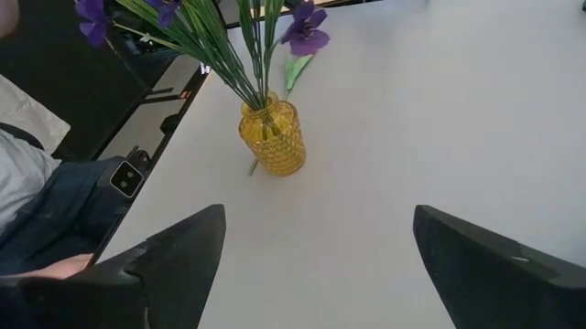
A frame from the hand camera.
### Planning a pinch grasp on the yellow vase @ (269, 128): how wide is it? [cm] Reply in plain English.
Just about 6.5 centimeters.

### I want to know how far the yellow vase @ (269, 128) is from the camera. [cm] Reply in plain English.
The depth is 33.7 centimeters.

